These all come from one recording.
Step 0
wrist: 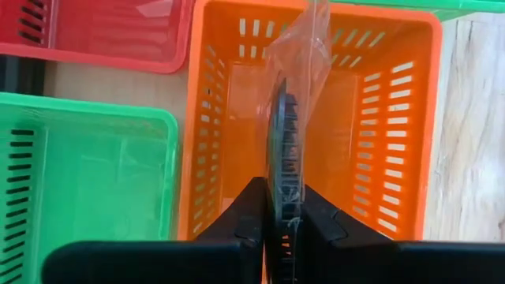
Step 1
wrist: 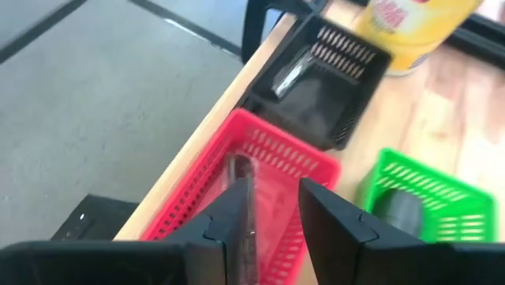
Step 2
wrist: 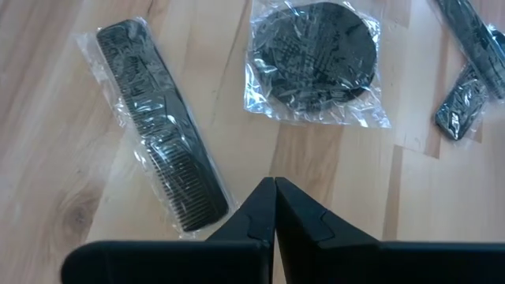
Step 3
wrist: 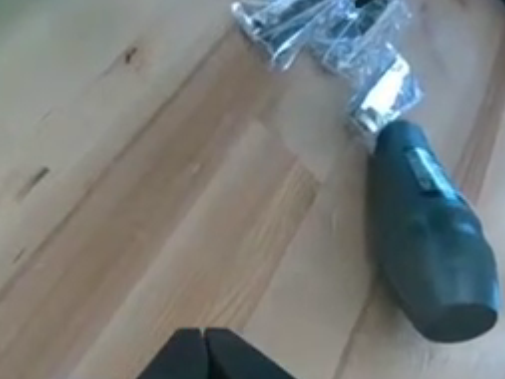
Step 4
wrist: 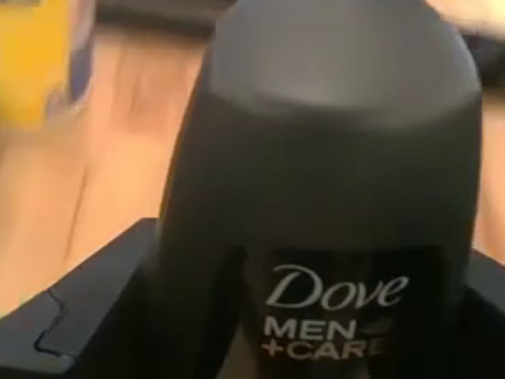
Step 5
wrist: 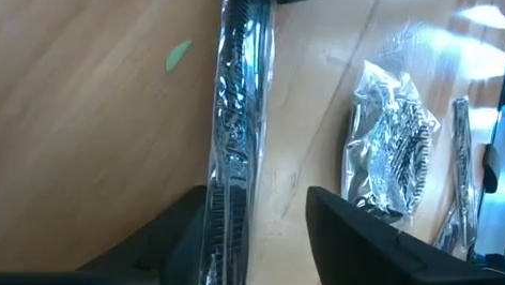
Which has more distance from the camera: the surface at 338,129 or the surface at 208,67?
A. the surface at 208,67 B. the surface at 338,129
B
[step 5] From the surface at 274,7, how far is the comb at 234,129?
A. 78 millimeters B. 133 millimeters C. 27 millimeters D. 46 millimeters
D
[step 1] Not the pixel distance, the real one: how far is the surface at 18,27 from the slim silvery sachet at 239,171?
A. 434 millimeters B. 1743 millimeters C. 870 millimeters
B
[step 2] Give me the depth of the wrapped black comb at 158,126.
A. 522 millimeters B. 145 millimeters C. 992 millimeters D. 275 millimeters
B
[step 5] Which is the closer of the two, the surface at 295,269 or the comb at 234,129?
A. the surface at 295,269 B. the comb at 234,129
B
